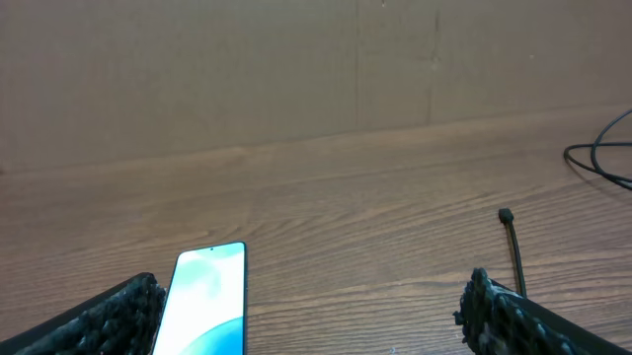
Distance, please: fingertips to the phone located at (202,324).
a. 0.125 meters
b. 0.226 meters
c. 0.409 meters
b
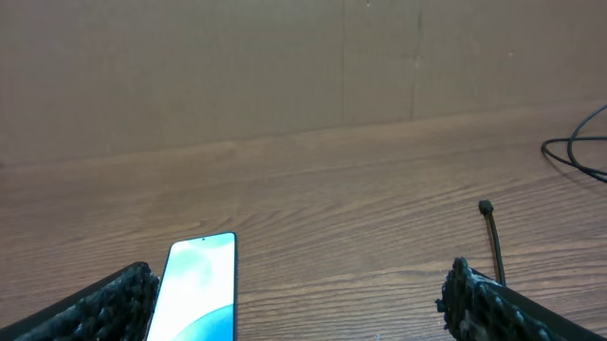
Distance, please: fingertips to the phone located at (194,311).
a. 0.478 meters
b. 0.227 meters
b
